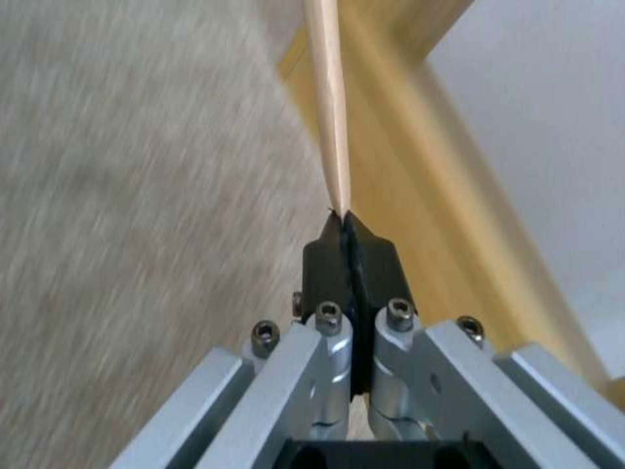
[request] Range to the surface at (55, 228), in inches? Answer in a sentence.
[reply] From where the picture was taken, the surface at (55, 228) is about 6.1 inches away.
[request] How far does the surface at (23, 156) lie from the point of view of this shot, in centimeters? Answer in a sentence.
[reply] From the lens, the surface at (23, 156) is about 15.7 centimeters away.
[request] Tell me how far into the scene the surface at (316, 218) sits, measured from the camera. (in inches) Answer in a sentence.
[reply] The depth of the surface at (316, 218) is 12.2 inches.
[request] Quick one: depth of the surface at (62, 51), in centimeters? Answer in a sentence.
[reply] The distance between the lens and the surface at (62, 51) is 19.0 centimeters.
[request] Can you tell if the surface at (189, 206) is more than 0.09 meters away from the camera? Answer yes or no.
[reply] yes
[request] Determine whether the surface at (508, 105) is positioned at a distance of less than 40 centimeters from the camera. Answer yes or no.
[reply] no
